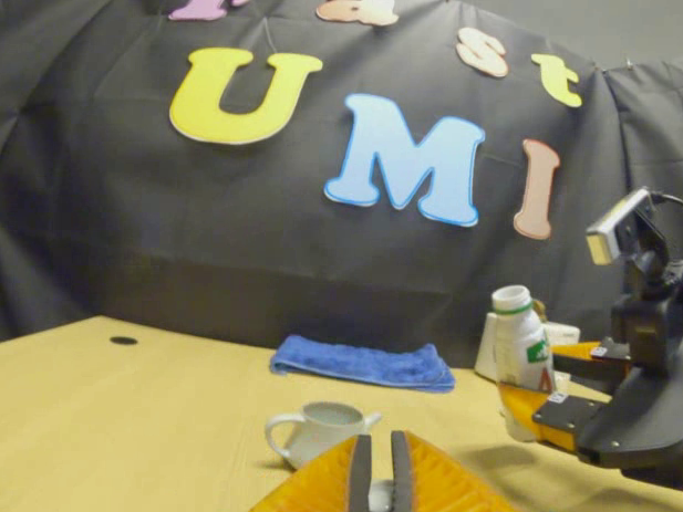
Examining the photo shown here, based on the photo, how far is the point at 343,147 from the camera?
2.676 feet

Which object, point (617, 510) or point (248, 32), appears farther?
point (248, 32)

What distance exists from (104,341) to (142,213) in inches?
13.47

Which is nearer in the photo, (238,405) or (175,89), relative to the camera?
(238,405)

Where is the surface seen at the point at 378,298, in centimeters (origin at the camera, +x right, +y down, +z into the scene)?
(8.4, 11.0, 80.6)

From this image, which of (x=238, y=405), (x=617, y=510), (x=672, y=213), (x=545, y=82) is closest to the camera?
(x=617, y=510)

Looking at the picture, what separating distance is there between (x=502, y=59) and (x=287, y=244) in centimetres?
98.9

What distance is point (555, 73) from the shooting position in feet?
3.129

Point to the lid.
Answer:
(380,500)

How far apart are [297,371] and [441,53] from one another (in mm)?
1071

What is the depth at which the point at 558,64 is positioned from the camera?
37.99 inches

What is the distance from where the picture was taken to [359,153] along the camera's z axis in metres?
0.819

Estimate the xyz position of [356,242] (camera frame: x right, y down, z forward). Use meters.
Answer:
(0.035, -0.035, 0.802)

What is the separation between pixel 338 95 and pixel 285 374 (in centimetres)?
75.8

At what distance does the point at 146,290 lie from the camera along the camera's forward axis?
75.1cm

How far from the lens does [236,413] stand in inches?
16.48

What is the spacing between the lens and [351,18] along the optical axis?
876 millimetres

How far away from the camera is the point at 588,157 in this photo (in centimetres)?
91.4
